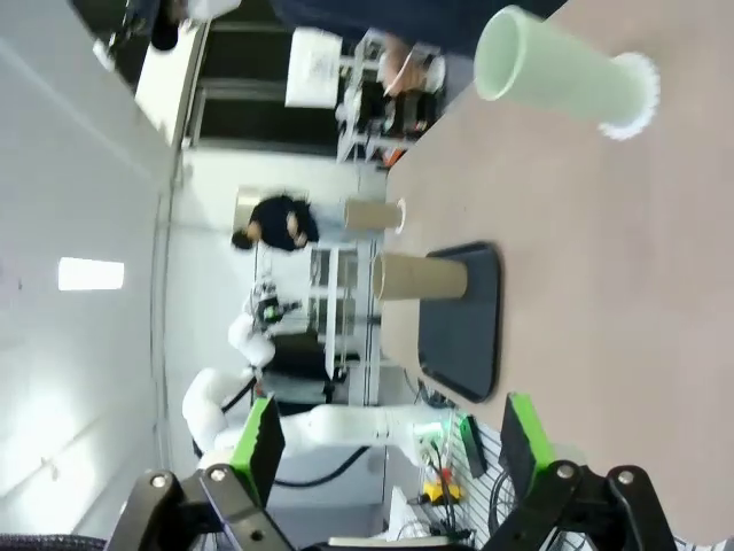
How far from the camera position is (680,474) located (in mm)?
258

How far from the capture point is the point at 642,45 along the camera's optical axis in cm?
29.8

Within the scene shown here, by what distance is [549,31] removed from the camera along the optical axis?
0.270m

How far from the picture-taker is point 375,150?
12.358ft

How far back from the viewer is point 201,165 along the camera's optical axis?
4.376 meters

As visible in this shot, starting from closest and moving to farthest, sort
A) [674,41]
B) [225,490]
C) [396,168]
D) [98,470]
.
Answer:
[225,490] → [674,41] → [396,168] → [98,470]

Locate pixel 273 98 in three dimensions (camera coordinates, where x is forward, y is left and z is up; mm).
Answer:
(4661, 1180, 2371)

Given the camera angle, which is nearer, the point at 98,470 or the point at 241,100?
the point at 98,470

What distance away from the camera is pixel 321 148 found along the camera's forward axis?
4746mm

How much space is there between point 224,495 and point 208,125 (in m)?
5.248

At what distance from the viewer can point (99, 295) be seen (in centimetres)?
268.7

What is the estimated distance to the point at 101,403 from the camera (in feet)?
8.709

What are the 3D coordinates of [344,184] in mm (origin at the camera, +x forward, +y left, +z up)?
(4676, 274, 1211)

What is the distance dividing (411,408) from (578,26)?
1.026 meters

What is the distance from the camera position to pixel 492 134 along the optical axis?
63.1 centimetres

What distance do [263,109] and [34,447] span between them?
14.291 ft

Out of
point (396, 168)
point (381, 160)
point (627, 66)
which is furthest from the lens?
point (381, 160)

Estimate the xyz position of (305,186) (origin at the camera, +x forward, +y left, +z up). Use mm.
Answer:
(4593, 718, 1170)

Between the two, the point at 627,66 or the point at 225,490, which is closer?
the point at 225,490

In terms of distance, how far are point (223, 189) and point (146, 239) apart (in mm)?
1132

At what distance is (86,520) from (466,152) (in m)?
3.342

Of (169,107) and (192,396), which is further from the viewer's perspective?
(169,107)

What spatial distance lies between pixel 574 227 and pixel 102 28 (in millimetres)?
5080
